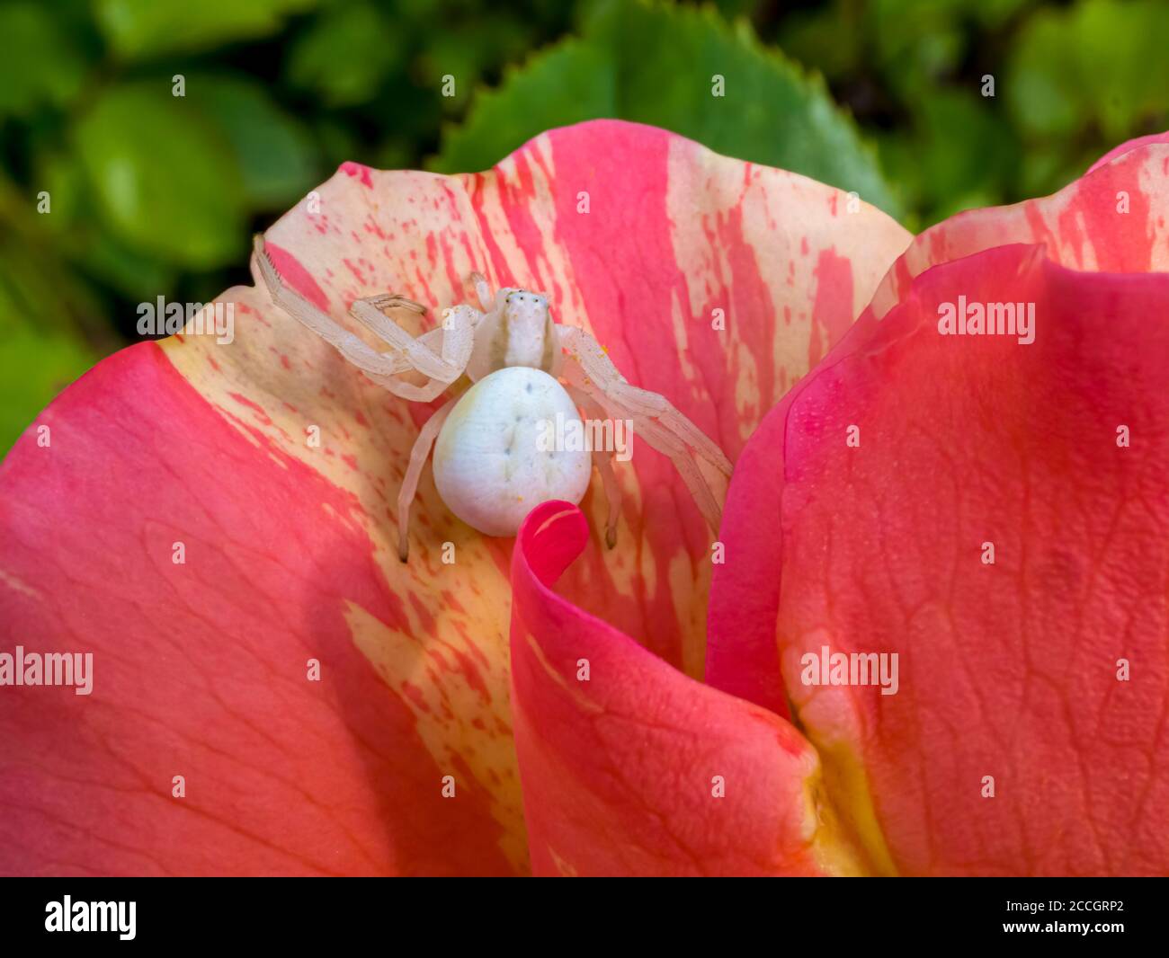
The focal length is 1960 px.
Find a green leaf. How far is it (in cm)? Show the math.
Position in the image: (162, 175)
Edge pixels: (103, 92), (227, 261)
Apparent size = sqrt((227 - 103)**2 + (261 - 92)**2) = 210 px
True size ~ 1.7 cm
Depth = focal length * true size / apparent size = 1960 * 1.7 / 210 = 15.9 cm
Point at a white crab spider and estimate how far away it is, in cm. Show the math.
Position in the image: (494, 353)
Edge pixels: (262, 276), (728, 475)
Apparent size = sqrt((728 - 262)**2 + (475 - 276)**2) = 507 px
True size ~ 2.2 cm
Depth = focal length * true size / apparent size = 1960 * 2.2 / 507 = 8.5 cm
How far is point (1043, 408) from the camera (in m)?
0.067
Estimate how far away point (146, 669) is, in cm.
7.4
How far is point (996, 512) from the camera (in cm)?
6.8
